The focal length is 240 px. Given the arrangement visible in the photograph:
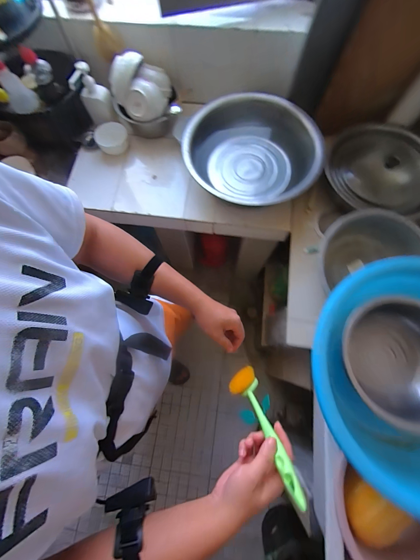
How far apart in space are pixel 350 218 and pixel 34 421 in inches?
29.08

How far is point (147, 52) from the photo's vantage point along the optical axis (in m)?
0.732

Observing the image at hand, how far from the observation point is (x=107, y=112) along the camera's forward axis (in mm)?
787

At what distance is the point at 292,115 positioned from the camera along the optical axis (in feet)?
2.434

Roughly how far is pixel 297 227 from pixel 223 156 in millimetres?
345

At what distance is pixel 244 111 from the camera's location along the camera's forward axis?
0.778 metres

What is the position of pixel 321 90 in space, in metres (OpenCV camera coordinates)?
(0.367, -0.622, 0.772)

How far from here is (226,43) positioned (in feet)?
2.237

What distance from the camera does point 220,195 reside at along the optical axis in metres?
0.660

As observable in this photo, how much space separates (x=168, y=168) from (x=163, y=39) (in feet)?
1.125

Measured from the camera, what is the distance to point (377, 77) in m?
0.684

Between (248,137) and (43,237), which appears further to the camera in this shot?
(248,137)

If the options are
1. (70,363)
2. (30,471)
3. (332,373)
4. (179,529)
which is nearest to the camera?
(30,471)

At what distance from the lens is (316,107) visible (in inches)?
32.18

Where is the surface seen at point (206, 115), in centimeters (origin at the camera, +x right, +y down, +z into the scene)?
(-1.3, -51.6, 73.8)

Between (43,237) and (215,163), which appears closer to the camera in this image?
(43,237)

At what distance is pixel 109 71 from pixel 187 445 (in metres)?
1.578

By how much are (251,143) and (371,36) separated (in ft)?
1.212

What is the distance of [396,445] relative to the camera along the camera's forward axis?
1.559ft

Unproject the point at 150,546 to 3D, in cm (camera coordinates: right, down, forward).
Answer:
(-7.7, 34.3, 30.2)

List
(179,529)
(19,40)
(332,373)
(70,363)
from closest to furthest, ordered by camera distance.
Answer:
(70,363) < (179,529) < (332,373) < (19,40)

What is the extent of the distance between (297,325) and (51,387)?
1.997ft

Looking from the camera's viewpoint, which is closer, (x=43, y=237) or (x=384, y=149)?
(x=43, y=237)
